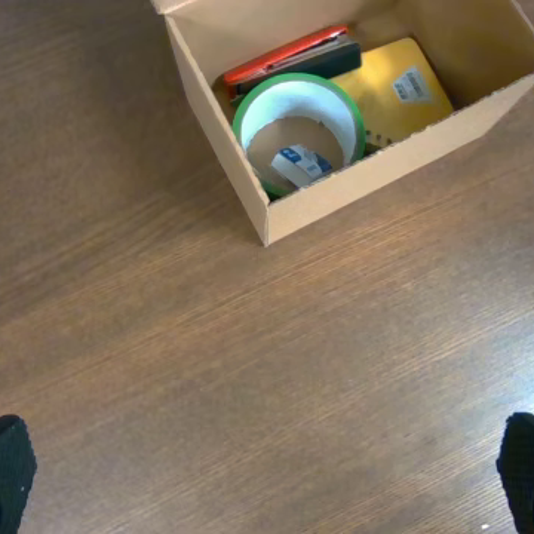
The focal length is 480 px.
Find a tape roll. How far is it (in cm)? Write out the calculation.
Pixel: (292, 95)
Edges: (238, 106), (361, 125)
Apparent span = √((361 - 238)² + (125 - 106)²) = 124 px
Actual span ≈ 8.4 cm
Distance = focal length · actual span / apparent span = 480 · 8.4 / 124 = 32.5 cm
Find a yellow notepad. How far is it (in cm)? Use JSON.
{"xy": [395, 89], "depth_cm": 36.0}
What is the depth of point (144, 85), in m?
0.38
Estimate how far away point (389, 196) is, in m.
0.37
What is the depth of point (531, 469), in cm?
8.5
